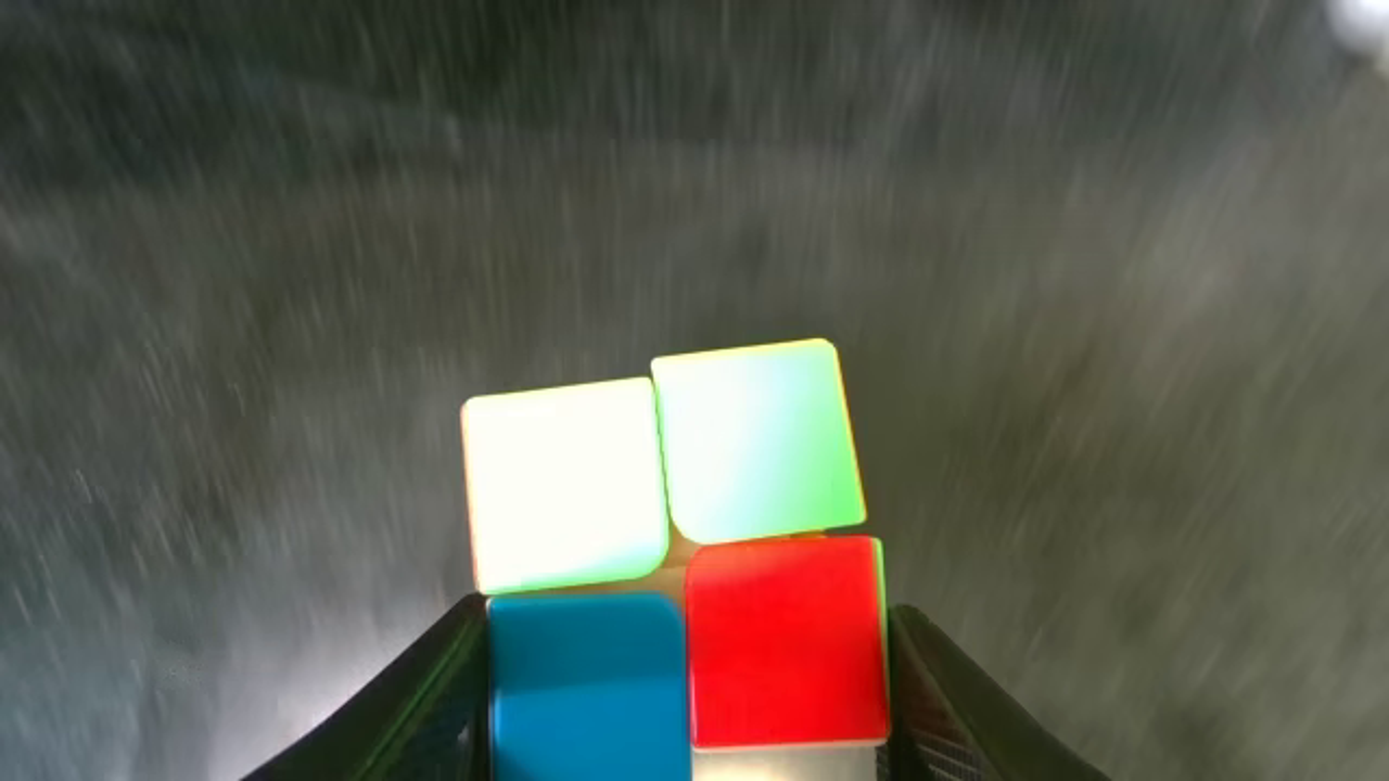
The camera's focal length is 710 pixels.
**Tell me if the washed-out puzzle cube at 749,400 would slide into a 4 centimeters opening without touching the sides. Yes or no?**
Yes

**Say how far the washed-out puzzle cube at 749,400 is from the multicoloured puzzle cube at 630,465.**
About 1.7 centimeters

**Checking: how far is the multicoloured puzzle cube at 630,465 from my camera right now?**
About 9.0 centimeters

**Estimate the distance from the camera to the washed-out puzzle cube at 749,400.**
About 9.2 centimeters

